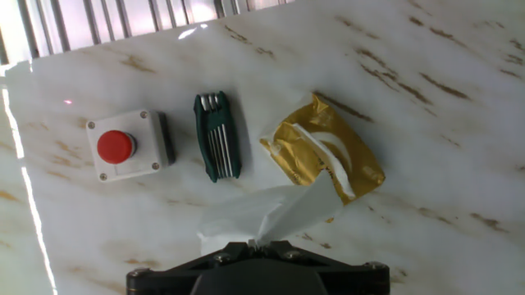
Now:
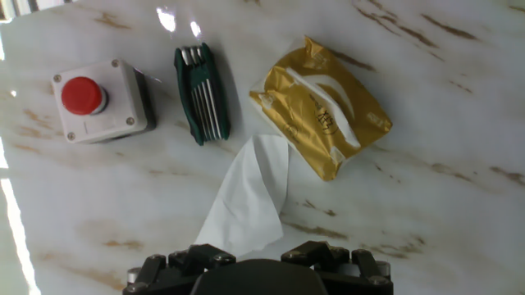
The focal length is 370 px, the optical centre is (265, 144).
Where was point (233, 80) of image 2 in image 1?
[245, 124]
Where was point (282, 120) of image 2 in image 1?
[288, 166]
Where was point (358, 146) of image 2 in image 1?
[353, 196]
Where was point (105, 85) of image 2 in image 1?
[134, 134]
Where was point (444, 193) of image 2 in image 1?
[427, 234]
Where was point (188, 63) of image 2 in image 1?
[206, 109]
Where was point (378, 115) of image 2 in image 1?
[373, 169]
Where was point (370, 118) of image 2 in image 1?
[365, 171]
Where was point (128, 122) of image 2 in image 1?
[153, 167]
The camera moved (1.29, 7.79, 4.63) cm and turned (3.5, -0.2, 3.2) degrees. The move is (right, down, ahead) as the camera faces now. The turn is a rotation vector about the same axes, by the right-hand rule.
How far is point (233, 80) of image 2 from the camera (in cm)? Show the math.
In image 1: (245, 124)
Lens distortion: small
Corrected for the turn = (245, 124) rotated by (-3.5, 0.2, -3.2) degrees = (246, 148)
Parallax in y = 148 - 80 = 68 px
Pixels from centre = 148 - 144 = 4 px
Depth = (focal length * move down - pixels from centre * move ahead) / parallax = (370 * 7.79 - 4 * 4.63) / 68 = (2882.3 - 18.52) / 68 = 2863.78 / 68 = 42.1 cm
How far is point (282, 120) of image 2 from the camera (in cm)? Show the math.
In image 1: (288, 166)
Lens distortion: small
Corrected for the turn = (288, 166) rotated by (-3.5, 0.2, -3.2) degrees = (291, 187)
Parallax in y = 187 - 120 = 67 px
Pixels from centre = 187 - 144 = 43 px
Depth = (focal length * move down - pixels from centre * move ahead) / parallax = (370 * 7.79 - 43 * 4.63) / 67 = (2882.3 - 199.09) / 67 = 2683.21 / 67 = 40.0 cm
